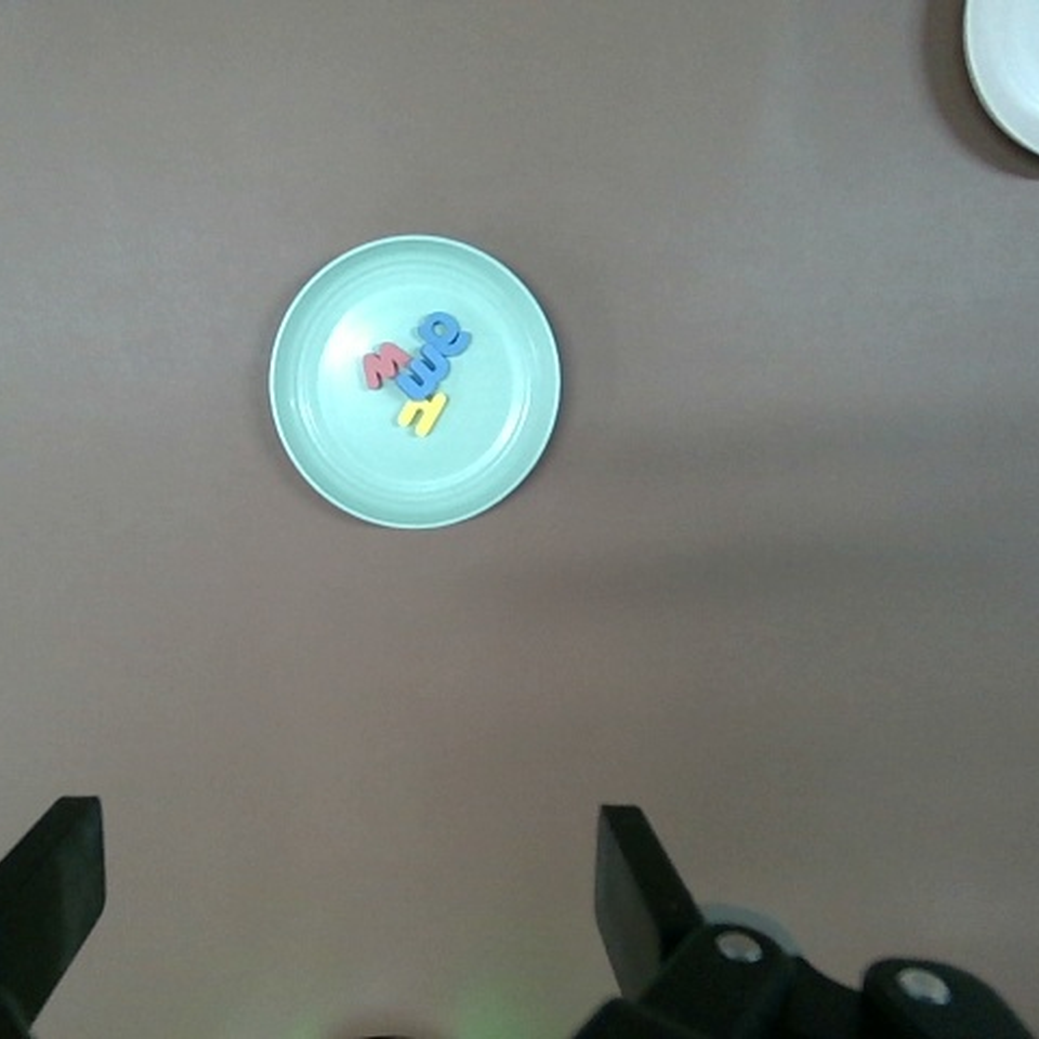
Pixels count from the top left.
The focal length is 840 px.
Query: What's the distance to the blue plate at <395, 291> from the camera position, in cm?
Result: 58.4
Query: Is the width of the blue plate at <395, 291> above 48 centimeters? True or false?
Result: False
